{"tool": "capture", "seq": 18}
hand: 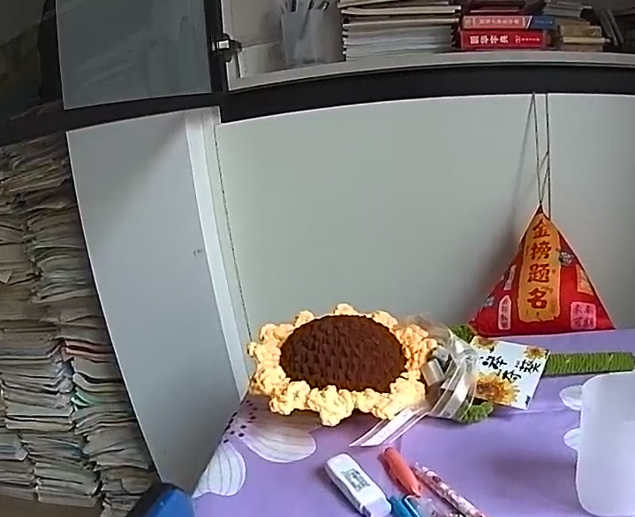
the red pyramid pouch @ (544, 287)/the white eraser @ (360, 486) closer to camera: white eraser
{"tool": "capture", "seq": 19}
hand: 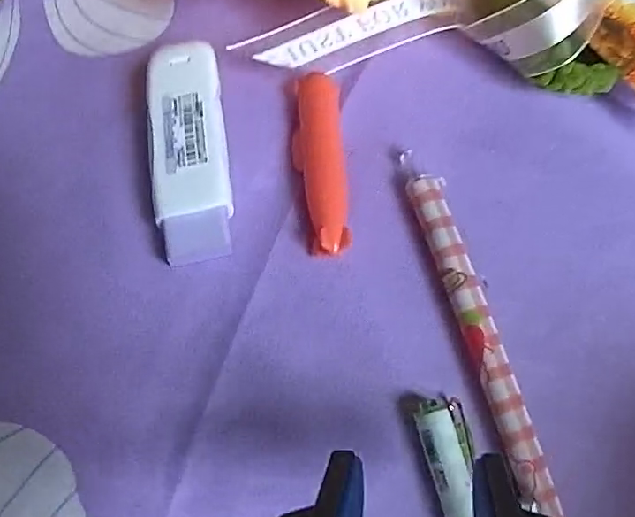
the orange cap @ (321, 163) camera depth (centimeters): 16.5
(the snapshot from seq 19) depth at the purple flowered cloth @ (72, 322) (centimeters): 15.2
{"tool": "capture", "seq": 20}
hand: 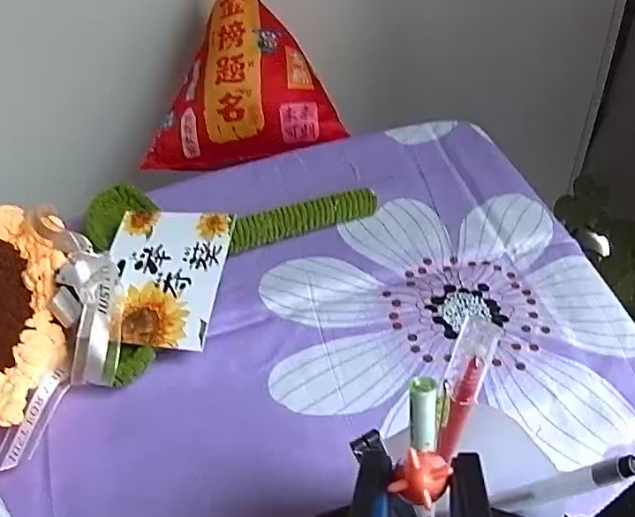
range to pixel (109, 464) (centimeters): 29.1
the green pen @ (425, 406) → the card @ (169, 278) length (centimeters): 26.4
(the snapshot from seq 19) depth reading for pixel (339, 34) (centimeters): 17.7
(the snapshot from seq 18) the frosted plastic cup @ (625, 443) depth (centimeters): 30.9
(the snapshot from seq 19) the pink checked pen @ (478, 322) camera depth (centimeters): 15.0
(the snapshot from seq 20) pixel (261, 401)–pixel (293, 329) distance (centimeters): 5.3
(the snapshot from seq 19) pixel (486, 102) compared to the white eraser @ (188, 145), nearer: white eraser @ (188, 145)
